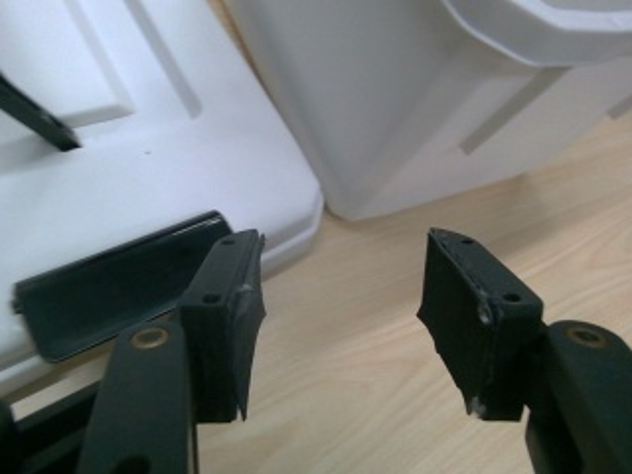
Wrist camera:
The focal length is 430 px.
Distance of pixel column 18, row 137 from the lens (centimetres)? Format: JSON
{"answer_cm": 14.8}
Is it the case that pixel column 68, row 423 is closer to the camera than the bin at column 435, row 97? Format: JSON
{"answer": true}
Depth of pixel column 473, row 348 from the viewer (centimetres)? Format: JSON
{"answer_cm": 7.9}
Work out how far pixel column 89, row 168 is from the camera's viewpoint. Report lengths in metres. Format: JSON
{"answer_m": 0.152}
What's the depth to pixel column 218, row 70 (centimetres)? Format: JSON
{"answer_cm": 19.4}
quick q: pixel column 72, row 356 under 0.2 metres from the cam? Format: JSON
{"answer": true}
